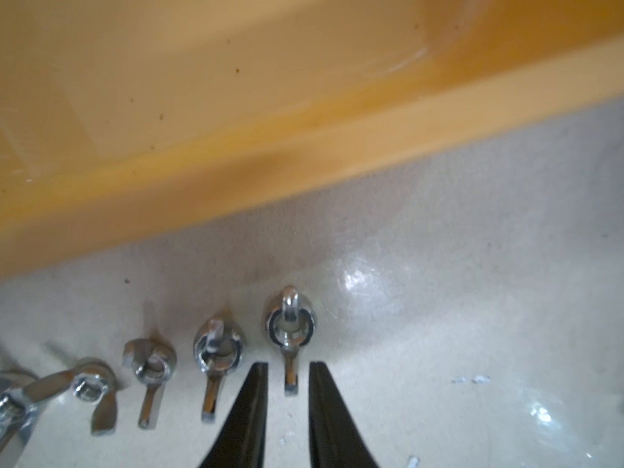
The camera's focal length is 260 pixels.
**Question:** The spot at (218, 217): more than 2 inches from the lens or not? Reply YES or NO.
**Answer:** YES.

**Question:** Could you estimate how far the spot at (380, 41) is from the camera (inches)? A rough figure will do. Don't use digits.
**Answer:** Three inches.

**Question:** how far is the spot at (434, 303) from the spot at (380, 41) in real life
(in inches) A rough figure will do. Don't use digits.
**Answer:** Three inches.

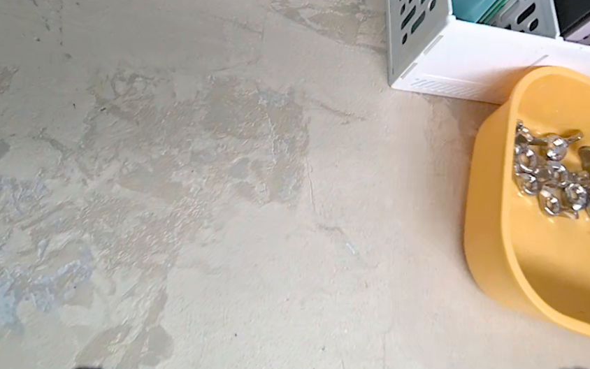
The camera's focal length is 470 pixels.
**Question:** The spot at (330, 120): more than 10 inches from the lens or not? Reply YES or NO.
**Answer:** YES.

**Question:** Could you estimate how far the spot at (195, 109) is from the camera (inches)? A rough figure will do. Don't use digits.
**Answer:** Thirteen inches.

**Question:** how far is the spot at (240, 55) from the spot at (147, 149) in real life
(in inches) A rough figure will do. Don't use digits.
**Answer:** Four inches.

